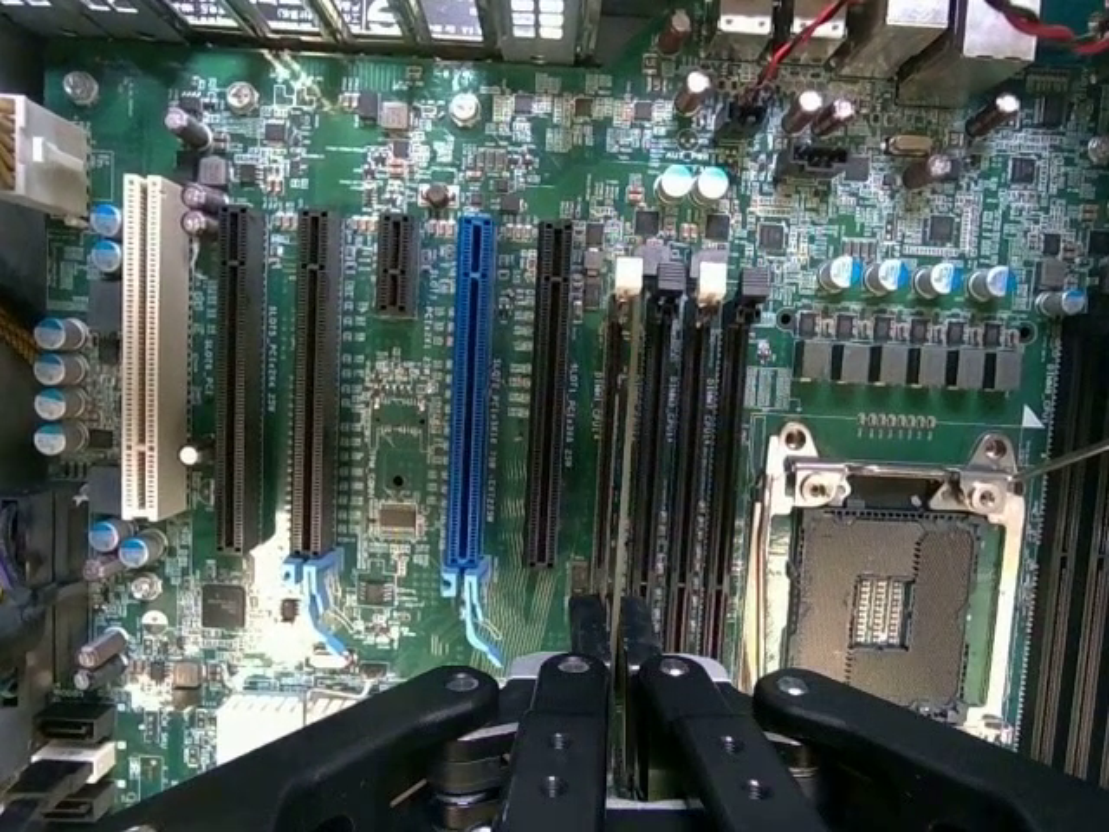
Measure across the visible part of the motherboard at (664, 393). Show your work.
Actual span ≈ 27.0 cm
Edges: (44, 425), (1057, 373)
Apparent span = sqrt((1057 - 44)^2 + (425 - 373)^2) = 1014 px
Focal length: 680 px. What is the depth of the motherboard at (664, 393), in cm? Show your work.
Distance from the camera = focal length * actual span / apparent span = 680 * 27.0 / 1014 = 18.1 cm
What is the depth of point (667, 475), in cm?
18.4
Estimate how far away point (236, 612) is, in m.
0.186
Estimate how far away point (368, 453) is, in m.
0.184
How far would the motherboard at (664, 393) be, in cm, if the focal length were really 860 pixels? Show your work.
Distance from the camera = focal length * actual span / apparent span = 860 * 27.0 / 1014 = 22.9 cm
